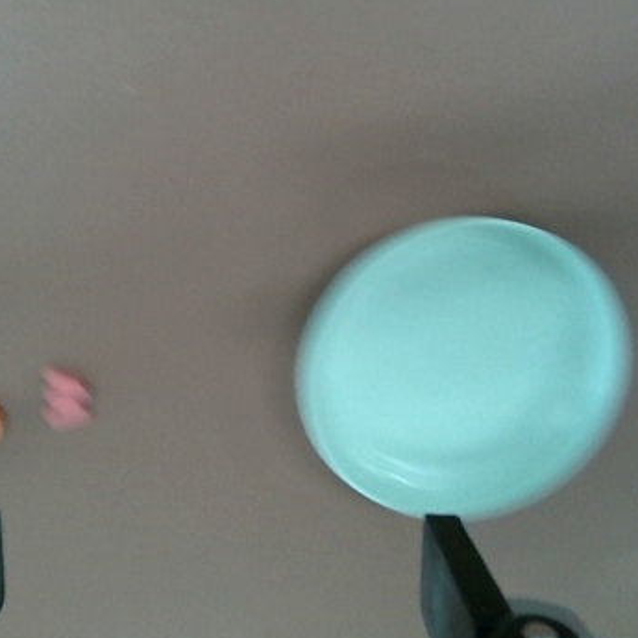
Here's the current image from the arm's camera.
Determine if the blue plate at (465, 357) is positioned left of the end effector. True or false?

false

Looking down the gripper's axis, how far ahead of the tips is the blue plate at (465, 357) (centimeters)? Number only.

28.4

